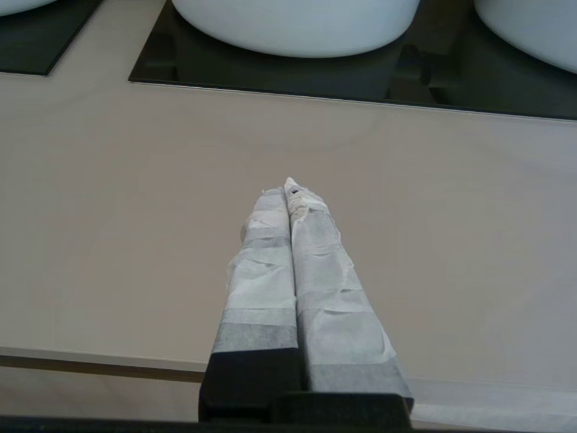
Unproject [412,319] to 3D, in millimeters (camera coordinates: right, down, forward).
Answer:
(74, 62, 240)

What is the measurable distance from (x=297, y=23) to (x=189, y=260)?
26.0 cm

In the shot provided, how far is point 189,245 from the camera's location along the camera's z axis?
0.833 ft

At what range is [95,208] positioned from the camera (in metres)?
0.26

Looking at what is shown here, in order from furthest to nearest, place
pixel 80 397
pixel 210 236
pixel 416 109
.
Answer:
pixel 416 109 > pixel 210 236 > pixel 80 397

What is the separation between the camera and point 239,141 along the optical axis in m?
0.32

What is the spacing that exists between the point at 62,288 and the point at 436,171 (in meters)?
0.28

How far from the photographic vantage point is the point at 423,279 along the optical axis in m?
0.26

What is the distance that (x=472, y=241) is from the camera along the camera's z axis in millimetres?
280

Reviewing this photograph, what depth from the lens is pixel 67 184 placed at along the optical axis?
0.27 m

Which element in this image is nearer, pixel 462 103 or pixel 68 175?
pixel 68 175

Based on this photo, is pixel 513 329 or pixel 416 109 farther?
pixel 416 109

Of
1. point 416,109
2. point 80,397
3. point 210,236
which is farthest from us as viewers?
point 416,109

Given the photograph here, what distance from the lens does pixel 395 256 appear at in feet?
0.87

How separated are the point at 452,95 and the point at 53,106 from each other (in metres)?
0.37

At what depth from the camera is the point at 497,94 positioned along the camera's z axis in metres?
0.39

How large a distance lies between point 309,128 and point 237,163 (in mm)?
74

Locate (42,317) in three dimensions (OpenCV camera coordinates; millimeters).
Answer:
(-144, 59, 213)

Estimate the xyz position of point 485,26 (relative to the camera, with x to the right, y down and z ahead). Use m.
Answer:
(0.228, -0.220, 0.464)

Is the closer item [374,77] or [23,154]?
[23,154]

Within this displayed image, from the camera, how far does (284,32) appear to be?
378mm

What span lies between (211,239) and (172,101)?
0.15 meters

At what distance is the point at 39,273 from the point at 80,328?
4.9 cm
